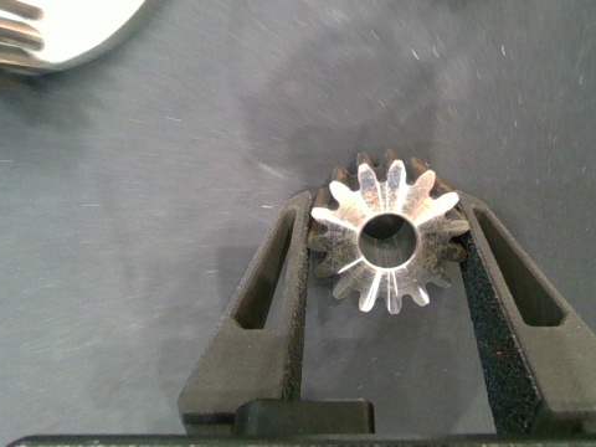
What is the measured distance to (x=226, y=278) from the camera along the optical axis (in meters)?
0.145

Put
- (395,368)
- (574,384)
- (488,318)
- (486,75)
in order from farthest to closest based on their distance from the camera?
(395,368) → (486,75) → (488,318) → (574,384)

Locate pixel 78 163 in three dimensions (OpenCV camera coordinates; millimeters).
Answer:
(-71, -20, 140)

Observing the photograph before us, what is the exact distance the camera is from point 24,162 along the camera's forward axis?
14.2 centimetres

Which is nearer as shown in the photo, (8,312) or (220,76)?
(220,76)

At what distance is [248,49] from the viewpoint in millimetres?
123

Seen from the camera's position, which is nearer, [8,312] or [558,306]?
[558,306]

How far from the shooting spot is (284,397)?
0.066m

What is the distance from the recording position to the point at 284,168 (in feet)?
0.429

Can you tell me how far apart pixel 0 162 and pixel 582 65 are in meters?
0.186

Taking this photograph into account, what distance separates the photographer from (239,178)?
0.134 metres

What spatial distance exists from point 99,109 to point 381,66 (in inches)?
3.50

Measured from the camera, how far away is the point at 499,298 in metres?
0.078

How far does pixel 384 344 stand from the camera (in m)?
0.144

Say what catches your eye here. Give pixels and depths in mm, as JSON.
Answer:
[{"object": "smaller gear", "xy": [384, 236], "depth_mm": 118}]

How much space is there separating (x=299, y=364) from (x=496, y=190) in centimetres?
8.5

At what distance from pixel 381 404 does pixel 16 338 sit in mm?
139

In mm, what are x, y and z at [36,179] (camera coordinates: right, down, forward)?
(-86, -15, 143)
